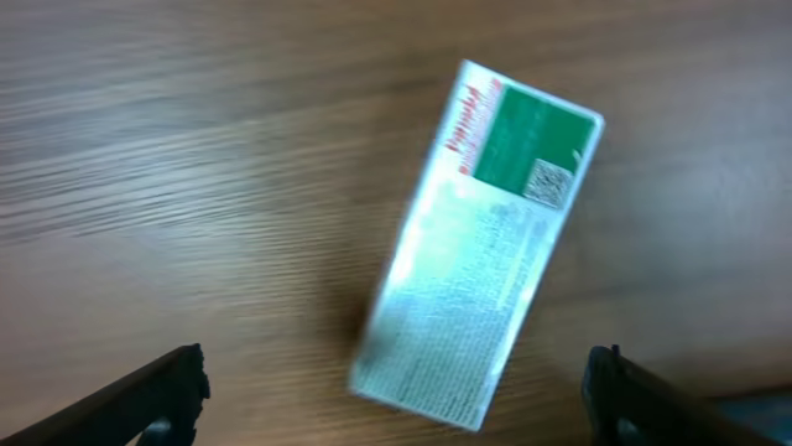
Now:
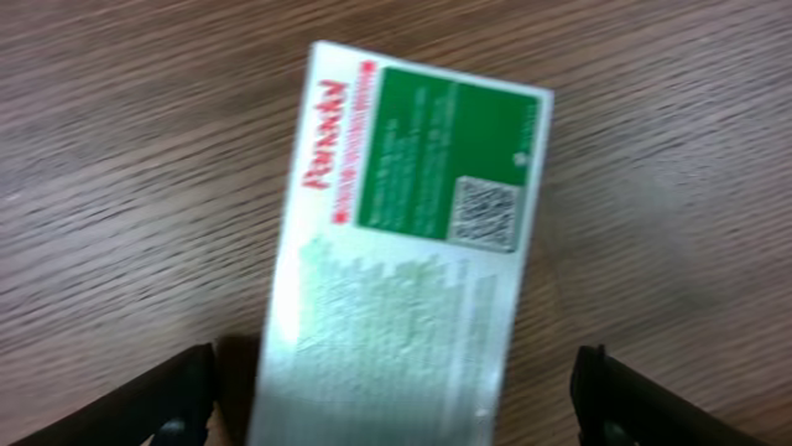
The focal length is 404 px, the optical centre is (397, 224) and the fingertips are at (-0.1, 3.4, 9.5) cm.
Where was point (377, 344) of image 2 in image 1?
[470, 248]
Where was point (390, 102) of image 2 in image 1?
[505, 107]
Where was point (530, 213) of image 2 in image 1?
[574, 188]
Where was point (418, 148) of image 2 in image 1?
[516, 137]
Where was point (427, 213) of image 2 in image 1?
[514, 177]
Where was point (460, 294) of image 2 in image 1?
[524, 228]
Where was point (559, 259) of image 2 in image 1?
[583, 228]
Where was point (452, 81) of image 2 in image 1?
[544, 100]
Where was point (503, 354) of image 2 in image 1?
[540, 271]
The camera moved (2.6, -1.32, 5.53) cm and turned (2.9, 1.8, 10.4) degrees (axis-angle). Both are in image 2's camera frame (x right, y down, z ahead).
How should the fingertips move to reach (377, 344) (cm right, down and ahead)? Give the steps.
Match in image 1: (470, 248)
Lens distortion: small
Corrected for the turn = (470, 248) rotated by (-2.9, -1.8, -10.4) degrees = (462, 256)
Disparity in y = 256 - 344 = -88 px
Pixels from centre = 256 - 224 = 32 px
Depth = (focal length · move down - pixels from centre · move ahead) / disparity = (404 · (-1.32) - 32 · 5.53) / (-88) = (-533.28 - 176.96) / (-88) = -710.24 / (-88) = 8.1 cm
Right of the camera = (x - centre x) · depth / focal length = (377 - 397) · 8.1 / 404 = -0.4 cm
Down from the camera = (y - centre y) · depth / focal length = (344 - 224) · 8.1 / 404 = 2.4 cm
Offset = (right, down, depth) - fingertips = (-0.4, 2.4, 8.1) - (-0.1, 3.4, 9.5) = (-0.3, -1.0, -1.4) cm
Between the fingers? maybe
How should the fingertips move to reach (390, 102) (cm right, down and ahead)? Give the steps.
Match in image 1: (505, 107)
Lens distortion: small
Corrected for the turn = (505, 107) rotated by (-2.9, -1.8, -10.4) degrees = (470, 114)
Disparity in x = 470 - 390 = 80 px
Pixels from centre = 470 - 397 = 73 px
Depth = (focal length · move right - pixels from centre · move ahead) / disparity = (404 · 2.6 - 73 · 5.53) / 80 = (1050.4 - 403.69) / 80 = 646.71 / 80 = 8.1 cm
Right of the camera = (x - centre x) · depth / focal length = (390 - 397) · 8.1 / 404 = -0.1 cm
Down from the camera = (y - centre y) · depth / focal length = (102 - 224) · 8.1 / 404 = -2.4 cm
Offset = (right, down, depth) - fingertips = (-0.1, -2.4, 8.1) - (-0.1, 3.4, 9.5) = (0.0, -5.8, -1.4) cm
Between the fingers? no
